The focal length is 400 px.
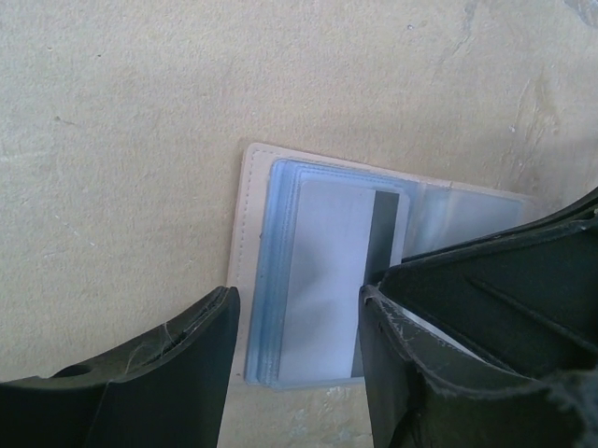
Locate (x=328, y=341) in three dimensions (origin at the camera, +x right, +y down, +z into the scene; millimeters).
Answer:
(13, 53, 181)

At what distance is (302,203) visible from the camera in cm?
16.9

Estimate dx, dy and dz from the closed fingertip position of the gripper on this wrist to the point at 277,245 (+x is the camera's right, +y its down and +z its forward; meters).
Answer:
(-0.008, -0.018, 0.021)

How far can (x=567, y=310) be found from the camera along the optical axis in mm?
136

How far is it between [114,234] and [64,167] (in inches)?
1.14

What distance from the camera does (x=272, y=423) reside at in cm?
18.5

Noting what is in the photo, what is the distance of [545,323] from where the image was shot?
137 millimetres

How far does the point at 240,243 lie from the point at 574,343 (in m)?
0.13

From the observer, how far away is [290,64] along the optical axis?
0.17m

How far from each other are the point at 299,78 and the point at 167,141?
0.06 m

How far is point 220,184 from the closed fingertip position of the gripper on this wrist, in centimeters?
5.5

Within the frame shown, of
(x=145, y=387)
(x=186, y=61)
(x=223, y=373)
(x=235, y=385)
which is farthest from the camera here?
(x=235, y=385)

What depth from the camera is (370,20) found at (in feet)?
0.58

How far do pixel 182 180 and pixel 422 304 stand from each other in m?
0.11

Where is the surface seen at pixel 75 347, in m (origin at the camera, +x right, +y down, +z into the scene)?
(-0.085, 0.047, 0.155)

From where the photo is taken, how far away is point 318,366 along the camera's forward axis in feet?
0.60

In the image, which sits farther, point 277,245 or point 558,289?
point 277,245

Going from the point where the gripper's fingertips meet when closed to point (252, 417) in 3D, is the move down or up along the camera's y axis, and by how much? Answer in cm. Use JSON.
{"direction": "down", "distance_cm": 6.2}

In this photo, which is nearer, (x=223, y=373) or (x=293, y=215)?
(x=223, y=373)

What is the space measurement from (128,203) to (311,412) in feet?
0.41

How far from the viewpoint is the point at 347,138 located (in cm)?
18.1

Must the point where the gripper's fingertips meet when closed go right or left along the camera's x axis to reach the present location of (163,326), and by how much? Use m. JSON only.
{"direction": "left", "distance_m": 0.033}

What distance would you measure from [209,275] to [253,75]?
8.4 cm

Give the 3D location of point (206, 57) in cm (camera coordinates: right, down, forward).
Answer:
(-3.6, -6.5, 15.8)

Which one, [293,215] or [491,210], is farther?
[491,210]

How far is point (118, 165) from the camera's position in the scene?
0.15m

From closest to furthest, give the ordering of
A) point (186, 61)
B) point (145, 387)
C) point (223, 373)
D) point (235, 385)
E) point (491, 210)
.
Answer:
1. point (145, 387)
2. point (223, 373)
3. point (186, 61)
4. point (235, 385)
5. point (491, 210)
